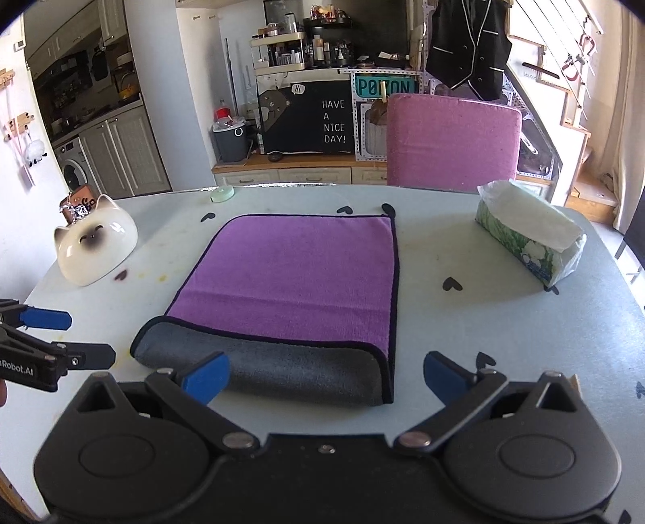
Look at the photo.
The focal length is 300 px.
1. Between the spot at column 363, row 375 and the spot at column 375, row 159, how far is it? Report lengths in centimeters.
Roughly 175 centimeters
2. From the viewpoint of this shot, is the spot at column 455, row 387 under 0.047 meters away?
No
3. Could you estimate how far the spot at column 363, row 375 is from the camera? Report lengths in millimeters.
Roughly 267 millimeters
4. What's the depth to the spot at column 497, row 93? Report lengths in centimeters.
Roughly 124 centimeters
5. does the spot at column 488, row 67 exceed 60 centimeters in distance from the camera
Yes
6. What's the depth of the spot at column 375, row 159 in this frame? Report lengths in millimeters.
Roughly 1773 millimeters
